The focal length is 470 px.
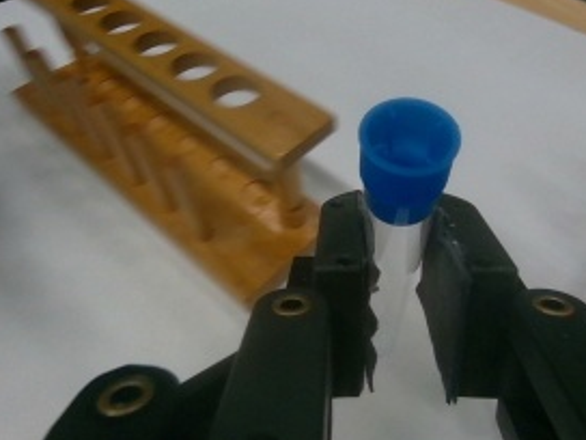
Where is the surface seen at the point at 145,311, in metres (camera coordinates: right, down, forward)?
(-0.073, 0.046, 0.247)

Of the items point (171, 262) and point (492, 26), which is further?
point (492, 26)

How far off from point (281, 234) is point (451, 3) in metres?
0.306

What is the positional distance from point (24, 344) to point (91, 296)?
3.5 centimetres

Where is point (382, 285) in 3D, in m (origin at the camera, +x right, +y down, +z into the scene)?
(0.017, 0.013, 0.089)

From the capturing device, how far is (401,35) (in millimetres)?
386

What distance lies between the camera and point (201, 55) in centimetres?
23.5

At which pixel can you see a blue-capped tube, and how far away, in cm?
(408,182), 6.1 cm

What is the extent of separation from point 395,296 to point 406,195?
0.106 ft

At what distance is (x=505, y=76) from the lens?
344 mm

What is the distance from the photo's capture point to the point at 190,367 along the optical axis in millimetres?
227

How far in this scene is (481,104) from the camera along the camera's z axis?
1.071 feet

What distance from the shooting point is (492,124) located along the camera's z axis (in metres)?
0.313

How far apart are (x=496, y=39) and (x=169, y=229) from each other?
30.8 cm

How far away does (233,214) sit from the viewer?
0.262m

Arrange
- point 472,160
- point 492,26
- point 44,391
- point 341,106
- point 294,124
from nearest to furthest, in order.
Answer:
point 294,124 < point 44,391 < point 472,160 < point 341,106 < point 492,26

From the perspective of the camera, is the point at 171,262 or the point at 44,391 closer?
the point at 44,391

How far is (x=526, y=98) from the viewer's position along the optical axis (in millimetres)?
327
